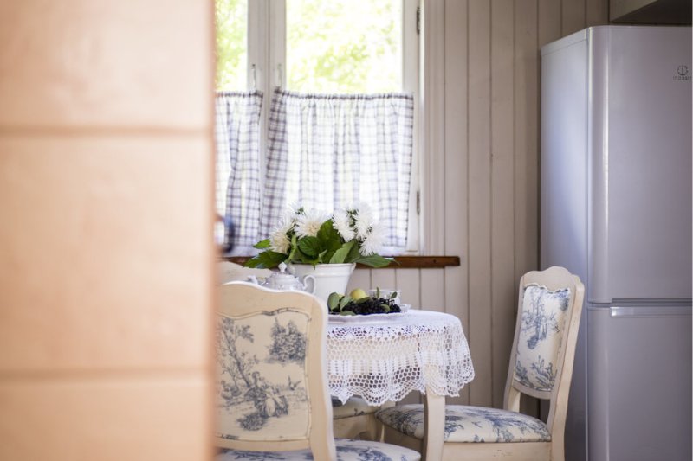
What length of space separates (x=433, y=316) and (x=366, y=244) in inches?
13.0

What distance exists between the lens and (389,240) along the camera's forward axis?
3.63 metres

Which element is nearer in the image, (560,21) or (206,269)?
(206,269)

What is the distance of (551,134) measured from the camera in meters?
3.47

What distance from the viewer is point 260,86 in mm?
3557

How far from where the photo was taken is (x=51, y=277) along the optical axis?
401mm

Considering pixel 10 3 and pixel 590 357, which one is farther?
pixel 590 357

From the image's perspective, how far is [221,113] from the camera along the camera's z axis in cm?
352

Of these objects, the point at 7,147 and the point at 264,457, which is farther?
the point at 264,457

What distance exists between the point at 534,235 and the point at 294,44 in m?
1.40

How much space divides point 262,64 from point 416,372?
5.85ft

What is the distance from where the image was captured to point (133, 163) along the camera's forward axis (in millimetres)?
408

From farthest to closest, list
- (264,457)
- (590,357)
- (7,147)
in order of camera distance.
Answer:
1. (590,357)
2. (264,457)
3. (7,147)

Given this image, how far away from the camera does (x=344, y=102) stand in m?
3.62

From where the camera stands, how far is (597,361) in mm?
3107

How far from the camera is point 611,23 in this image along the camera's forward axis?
12.1 feet

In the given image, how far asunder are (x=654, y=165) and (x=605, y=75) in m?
0.40

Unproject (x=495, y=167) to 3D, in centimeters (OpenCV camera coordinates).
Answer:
(68, -29, 363)

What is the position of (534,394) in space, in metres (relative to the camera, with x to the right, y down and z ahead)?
(0.67, 0.58, 2.84)

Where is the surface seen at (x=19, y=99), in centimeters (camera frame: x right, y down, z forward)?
(-16, -7, 40)

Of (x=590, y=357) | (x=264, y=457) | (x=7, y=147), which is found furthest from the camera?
(x=590, y=357)

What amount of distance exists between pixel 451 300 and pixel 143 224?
3.25 metres

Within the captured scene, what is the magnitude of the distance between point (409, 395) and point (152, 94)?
3.28m
